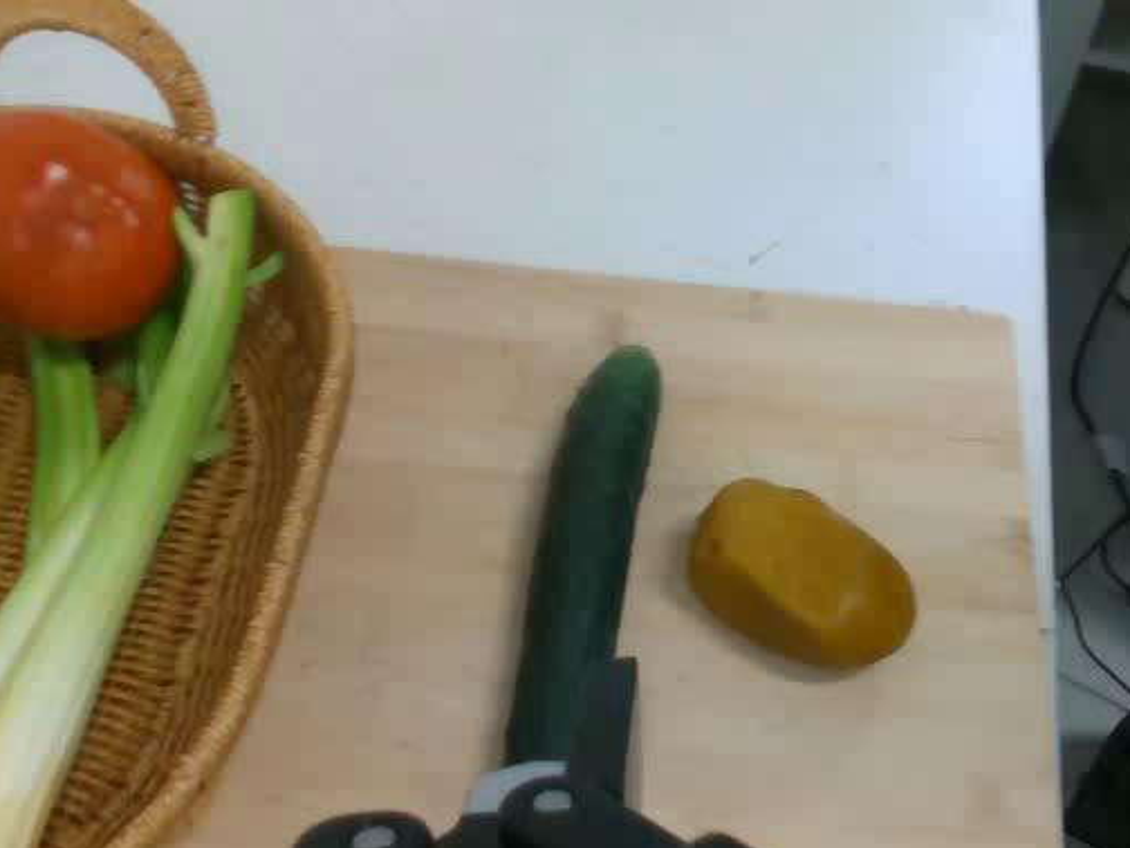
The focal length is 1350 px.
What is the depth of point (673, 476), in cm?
58.6
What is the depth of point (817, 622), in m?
0.508
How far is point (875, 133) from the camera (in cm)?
72.7
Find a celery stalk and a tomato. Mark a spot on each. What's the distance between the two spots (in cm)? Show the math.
Celery stalk: at (110, 541), depth: about 47.7 cm
Tomato: at (77, 218), depth: about 51.4 cm
Offset across the image: about 12.4 cm
Depth offset = 51.4 - 47.7 = 3.7 cm
Straight-line distance = sqrt(offset across the image^2 + depth offset^2) = sqrt(12.4^2 + 3.7^2) = 12.9 cm
